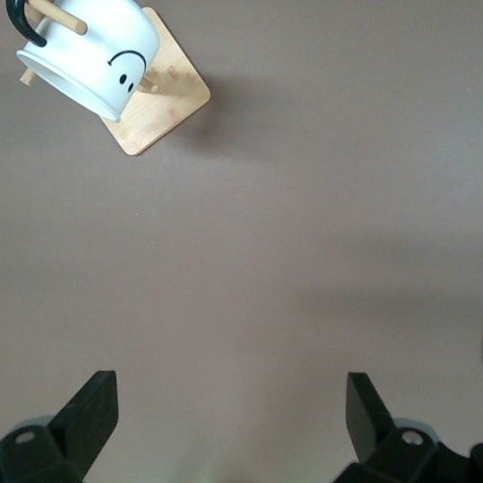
**Tell me whether the cup at (x=98, y=67) sits left of the fingers. Return a boolean.**
True

**How far forward is the cup at (x=98, y=67), measured from the fingertips along where the gripper points (millimetres)? Just the number.**
165

